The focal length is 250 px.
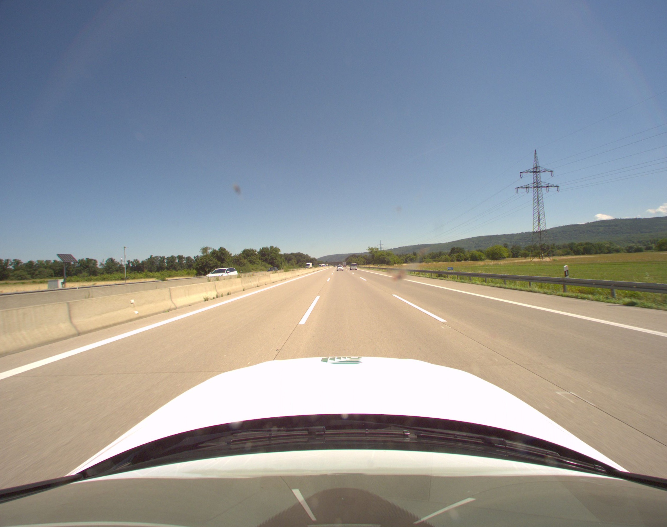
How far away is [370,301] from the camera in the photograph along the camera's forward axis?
1025 cm

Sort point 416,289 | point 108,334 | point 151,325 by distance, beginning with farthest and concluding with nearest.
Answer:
point 416,289 → point 151,325 → point 108,334

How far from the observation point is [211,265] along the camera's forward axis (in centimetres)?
6792

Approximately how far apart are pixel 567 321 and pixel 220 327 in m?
8.71

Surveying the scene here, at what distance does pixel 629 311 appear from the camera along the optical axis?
23.7ft

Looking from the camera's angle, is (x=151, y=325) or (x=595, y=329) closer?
(x=595, y=329)

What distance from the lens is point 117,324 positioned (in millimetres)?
6876

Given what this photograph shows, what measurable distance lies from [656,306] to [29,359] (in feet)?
50.8

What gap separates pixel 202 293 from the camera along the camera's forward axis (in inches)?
456

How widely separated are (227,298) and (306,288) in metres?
5.68

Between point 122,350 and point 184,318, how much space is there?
9.47 ft

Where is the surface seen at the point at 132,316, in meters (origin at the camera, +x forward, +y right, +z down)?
(7.47, -6.16, 1.61)

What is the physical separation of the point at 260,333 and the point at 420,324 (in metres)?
3.85

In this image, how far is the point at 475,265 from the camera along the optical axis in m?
71.5

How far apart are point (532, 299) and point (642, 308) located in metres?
2.74

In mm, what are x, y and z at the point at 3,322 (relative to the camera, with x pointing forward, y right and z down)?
(4723, -6334, 1124)

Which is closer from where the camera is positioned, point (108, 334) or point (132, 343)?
point (132, 343)

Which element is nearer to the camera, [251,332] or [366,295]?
[251,332]

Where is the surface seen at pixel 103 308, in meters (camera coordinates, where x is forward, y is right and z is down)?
(6.71, -6.32, 1.25)

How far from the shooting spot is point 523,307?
8244mm

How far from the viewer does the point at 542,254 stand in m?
76.1

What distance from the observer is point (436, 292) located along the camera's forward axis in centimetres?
1262

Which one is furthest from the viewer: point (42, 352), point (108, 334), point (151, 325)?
point (151, 325)
